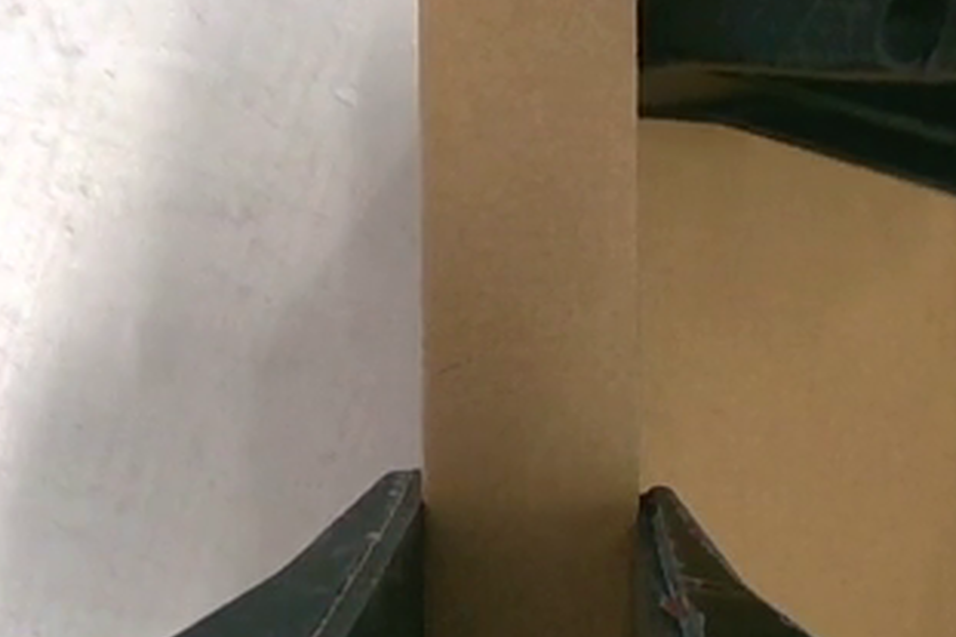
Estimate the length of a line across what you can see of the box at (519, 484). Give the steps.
Real size: about 2.4 cm
Endpoints: (422, 485), (637, 483)
Size in pixels = sqrt((637 - 422)^2 + (485 - 483)^2) = 215 px
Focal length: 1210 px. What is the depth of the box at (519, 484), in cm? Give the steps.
Depth = focal length * real size / size in pixels = 1210 * 2.4 / 215 = 13.5 cm
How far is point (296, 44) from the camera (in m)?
0.21
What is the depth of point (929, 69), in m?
0.11
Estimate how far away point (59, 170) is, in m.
0.20
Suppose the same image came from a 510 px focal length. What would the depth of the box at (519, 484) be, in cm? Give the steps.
Depth = focal length * real size / size in pixels = 510 * 2.4 / 215 = 5.7 cm
